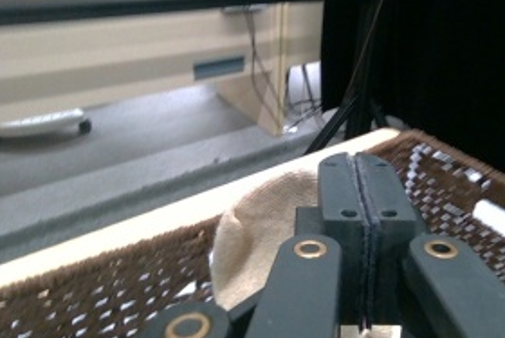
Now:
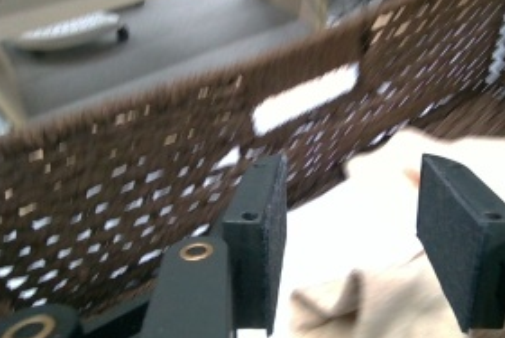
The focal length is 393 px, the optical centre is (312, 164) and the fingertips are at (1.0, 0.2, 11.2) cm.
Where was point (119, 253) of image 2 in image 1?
out of view
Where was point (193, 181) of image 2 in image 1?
[157, 308]
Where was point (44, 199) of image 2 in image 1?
[39, 327]
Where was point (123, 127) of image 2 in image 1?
[112, 270]
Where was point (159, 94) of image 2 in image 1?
[142, 246]
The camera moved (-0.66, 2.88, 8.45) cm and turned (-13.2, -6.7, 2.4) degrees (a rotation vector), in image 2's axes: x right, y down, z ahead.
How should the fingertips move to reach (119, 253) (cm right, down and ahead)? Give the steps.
Same point in image 1: out of view, so can't triangulate
Depth by eye ~ 21.7 cm
Right of the camera = (x - centre x) * depth / focal length = (119 - 312) * 21.7 / 393 = -10.7 cm
Down from the camera = (y - centre y) * depth / focal length = (253 - 164) * 21.7 / 393 = 4.9 cm
From the fingertips = (right, down, depth) - fingertips = (-10.7, 4.9, 21.7) - (1.0, 0.2, 11.2) = (-11.7, 4.7, 10.5) cm
Would the fingertips close on that exact spot? no
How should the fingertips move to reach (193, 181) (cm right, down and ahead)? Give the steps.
Same point in image 1: (157, 308)
Lens distortion: small
Corrected for the turn = (157, 308) rotated by (13.2, 6.7, -2.4) degrees = (219, 213)
Shift in y = 213 - 181 = 32 px
Pixels from centre = 213 - 164 = 49 px
Depth = (focal length * move down - pixels from centre * move ahead) / shift = (393 * 2.88 - 49 * 8.45) / 32 = (1131.84 - 414.05) / 32 = 717.79 / 32 = 22.4 cm
Right of the camera = (x - centre x) * depth / focal length = (193 - 312) * 22.4 / 393 = -6.8 cm
Down from the camera = (y - centre y) * depth / focal length = (181 - 164) * 22.4 / 393 = 1.0 cm
From the fingertips = (right, down, depth) - fingertips = (-6.8, 1.0, 22.4) - (1.0, 0.2, 11.2) = (-7.8, 0.8, 11.2) cm
Would the fingertips close on that exact spot? no
